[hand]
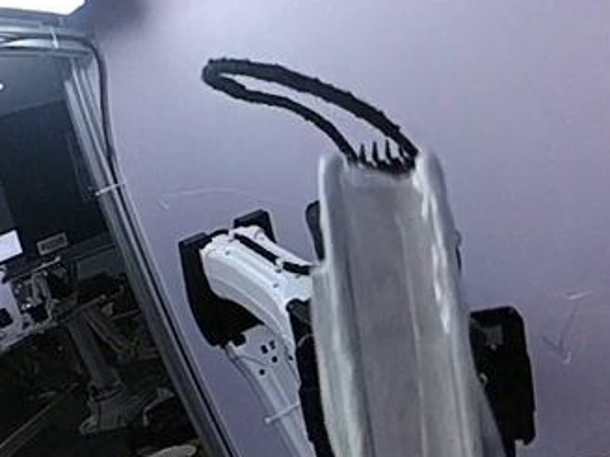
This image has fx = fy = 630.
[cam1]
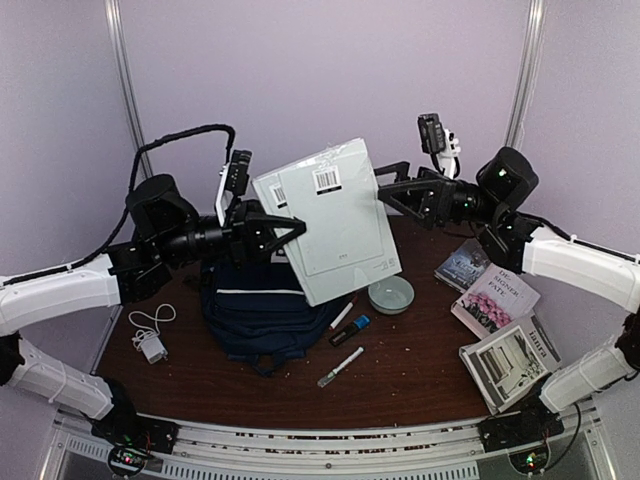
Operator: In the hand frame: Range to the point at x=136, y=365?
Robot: 55.6 in.
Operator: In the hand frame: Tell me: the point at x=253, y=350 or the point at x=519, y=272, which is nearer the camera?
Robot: The point at x=253, y=350.
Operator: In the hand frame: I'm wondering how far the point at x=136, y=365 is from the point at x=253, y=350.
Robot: 35.2 in.
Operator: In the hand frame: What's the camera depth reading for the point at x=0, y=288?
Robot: 154.6 in.
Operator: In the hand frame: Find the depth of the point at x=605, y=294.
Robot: 27.6 in.
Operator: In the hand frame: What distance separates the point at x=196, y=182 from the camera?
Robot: 32.0 in.
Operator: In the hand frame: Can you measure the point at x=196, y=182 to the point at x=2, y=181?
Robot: 12.8 in.
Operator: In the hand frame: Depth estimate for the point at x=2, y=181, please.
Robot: 34.8 in.
